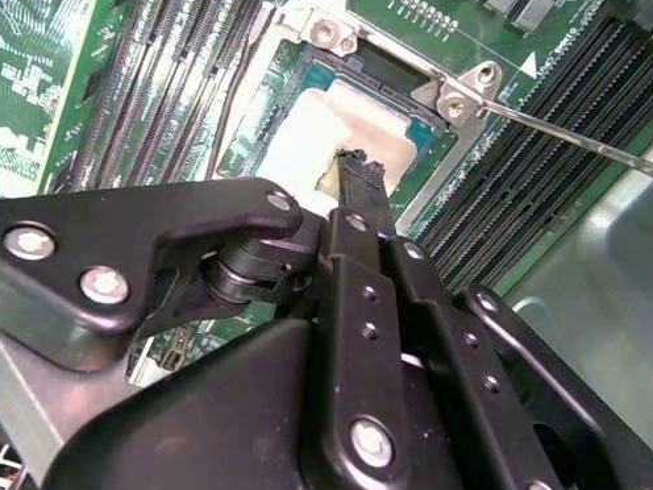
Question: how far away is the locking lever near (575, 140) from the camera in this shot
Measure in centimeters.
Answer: The camera is 12.4 centimeters from the locking lever near (575, 140).

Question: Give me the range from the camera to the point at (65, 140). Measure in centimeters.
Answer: Estimated at 15.0 centimeters.

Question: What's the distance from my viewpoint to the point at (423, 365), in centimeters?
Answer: Roughly 9.7 centimeters from the viewpoint.

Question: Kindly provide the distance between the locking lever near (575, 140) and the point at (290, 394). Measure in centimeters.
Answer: Just about 9.4 centimeters.

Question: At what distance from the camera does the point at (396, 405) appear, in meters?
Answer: About 0.072 meters.

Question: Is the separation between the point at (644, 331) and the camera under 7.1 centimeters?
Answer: No.

